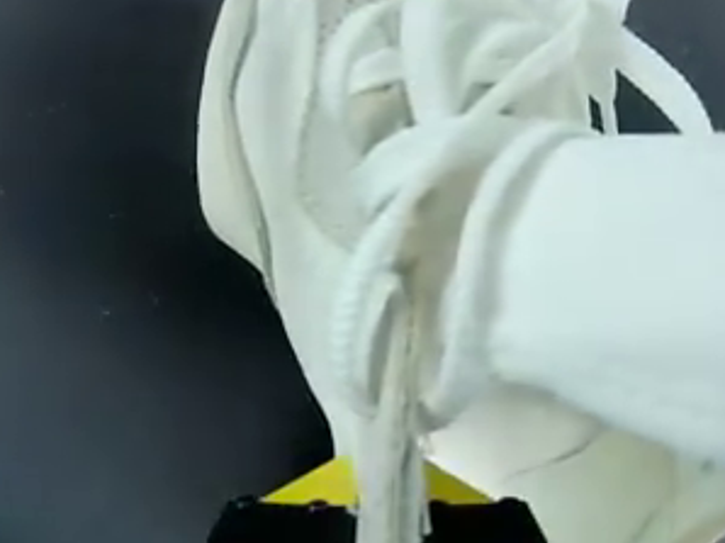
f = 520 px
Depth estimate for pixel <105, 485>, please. 22.4 cm.
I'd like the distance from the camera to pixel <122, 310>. 21.4 cm.
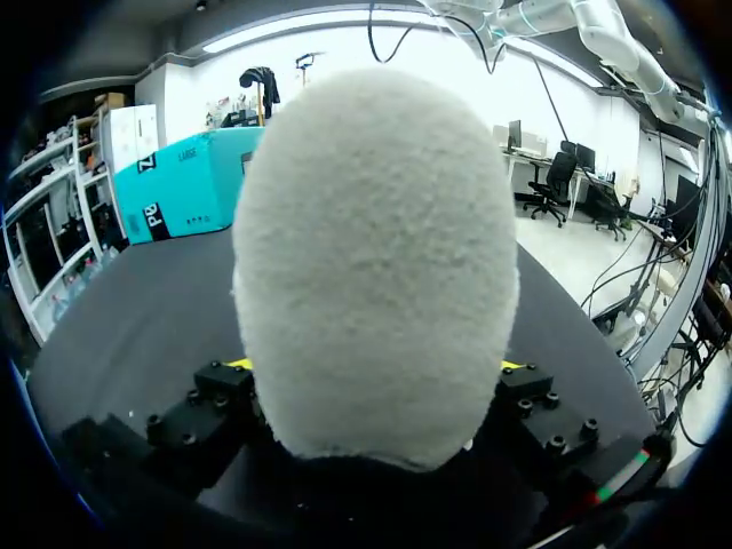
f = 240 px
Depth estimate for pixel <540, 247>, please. 188.6 cm.
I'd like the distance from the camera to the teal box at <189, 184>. 27.1 cm.
